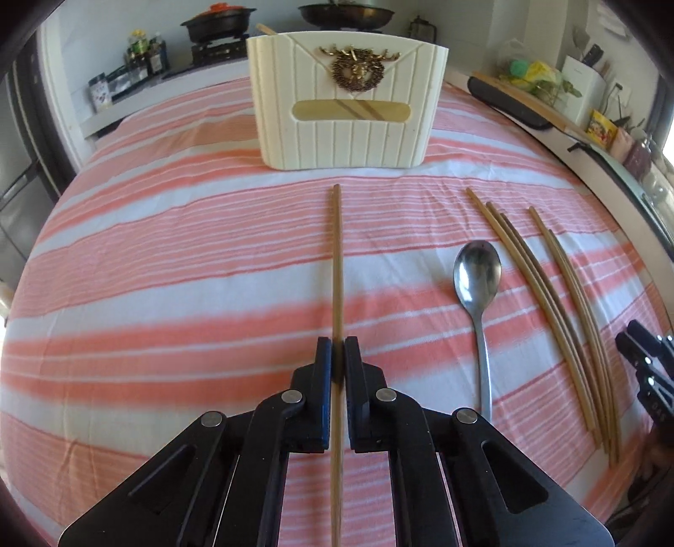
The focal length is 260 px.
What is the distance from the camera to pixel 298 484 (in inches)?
3.48

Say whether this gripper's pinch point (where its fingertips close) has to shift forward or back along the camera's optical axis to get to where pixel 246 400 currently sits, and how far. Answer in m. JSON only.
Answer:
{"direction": "back", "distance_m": 0.020}

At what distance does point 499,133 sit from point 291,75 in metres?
0.37

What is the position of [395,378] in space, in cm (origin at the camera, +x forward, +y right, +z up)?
(11.9, 3.0, -4.9)

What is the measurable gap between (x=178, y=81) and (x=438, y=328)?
2.270 ft

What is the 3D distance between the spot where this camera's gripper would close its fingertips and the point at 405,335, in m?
0.04

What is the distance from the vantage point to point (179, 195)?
0.19 meters

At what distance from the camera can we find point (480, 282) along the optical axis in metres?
0.14

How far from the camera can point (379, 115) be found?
0.582ft

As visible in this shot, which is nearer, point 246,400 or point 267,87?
point 246,400

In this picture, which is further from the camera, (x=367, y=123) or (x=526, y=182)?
(x=526, y=182)

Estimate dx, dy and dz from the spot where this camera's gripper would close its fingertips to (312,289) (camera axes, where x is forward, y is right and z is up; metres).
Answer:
(0.016, -0.012, 0.028)

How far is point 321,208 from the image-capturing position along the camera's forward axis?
18.4 centimetres

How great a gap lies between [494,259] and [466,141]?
0.753 feet

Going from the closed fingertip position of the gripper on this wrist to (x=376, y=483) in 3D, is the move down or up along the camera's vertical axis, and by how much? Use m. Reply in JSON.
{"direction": "down", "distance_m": 0.058}

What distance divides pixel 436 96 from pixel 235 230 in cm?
19.3

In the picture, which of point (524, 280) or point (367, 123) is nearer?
point (524, 280)

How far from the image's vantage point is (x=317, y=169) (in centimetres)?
21.6

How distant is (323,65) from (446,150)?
0.582 feet

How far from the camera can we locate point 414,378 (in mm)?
119

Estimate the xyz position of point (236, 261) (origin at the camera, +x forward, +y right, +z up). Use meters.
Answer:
(0.155, -0.062, 0.010)

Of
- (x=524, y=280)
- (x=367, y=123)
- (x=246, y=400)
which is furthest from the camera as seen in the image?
(x=367, y=123)

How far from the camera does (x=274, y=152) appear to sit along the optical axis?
7.88 inches

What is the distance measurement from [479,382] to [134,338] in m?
0.20

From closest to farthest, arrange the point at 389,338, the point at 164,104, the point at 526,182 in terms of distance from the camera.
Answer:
the point at 389,338 → the point at 526,182 → the point at 164,104

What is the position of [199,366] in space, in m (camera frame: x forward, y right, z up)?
(0.117, -0.070, -0.046)

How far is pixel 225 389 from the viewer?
11.2cm
